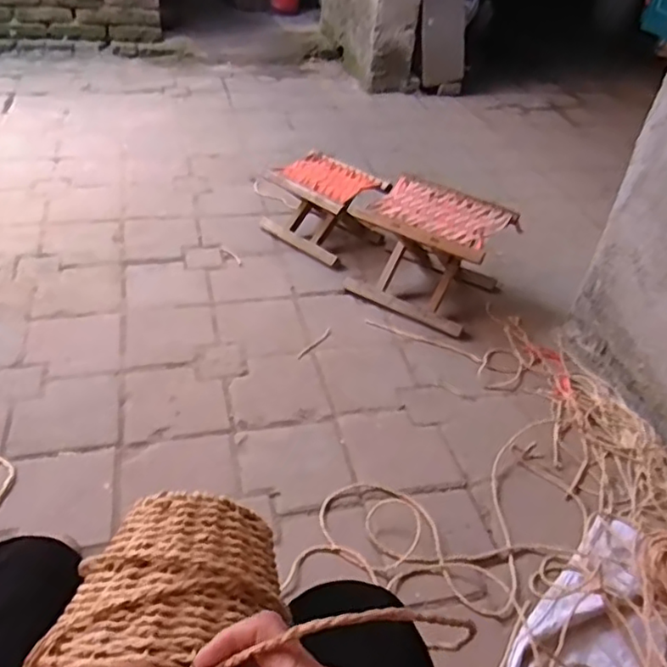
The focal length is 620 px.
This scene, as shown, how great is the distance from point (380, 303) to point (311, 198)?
32.8cm

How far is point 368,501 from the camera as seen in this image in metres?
1.091

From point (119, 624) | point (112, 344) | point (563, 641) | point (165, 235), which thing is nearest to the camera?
point (119, 624)

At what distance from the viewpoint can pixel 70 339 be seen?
54.07 inches

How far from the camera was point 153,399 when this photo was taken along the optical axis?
1255mm

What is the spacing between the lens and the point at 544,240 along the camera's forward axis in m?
1.967

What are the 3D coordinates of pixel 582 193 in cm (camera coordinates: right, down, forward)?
(89.7, -50.6, 224.4)

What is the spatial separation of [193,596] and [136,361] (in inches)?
39.07

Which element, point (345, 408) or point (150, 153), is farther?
point (150, 153)

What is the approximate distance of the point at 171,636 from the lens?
1.250 ft

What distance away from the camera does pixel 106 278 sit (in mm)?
1557

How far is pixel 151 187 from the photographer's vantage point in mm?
1933

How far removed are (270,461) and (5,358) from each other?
0.614 m

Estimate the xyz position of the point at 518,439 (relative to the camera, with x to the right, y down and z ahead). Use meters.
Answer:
(0.379, 0.216, 1.274)

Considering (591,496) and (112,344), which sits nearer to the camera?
(591,496)

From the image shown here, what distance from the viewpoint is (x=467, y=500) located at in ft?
3.762

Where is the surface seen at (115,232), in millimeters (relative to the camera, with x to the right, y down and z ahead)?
(-597, -276, 1708)

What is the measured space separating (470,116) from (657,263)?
1.582 m

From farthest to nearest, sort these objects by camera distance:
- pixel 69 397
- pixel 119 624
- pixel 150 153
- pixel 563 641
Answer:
pixel 150 153, pixel 69 397, pixel 563 641, pixel 119 624

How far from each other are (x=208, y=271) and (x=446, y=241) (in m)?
0.635

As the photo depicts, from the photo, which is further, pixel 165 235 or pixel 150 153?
pixel 150 153

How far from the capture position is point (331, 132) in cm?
248.2

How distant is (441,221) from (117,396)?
32.46 inches
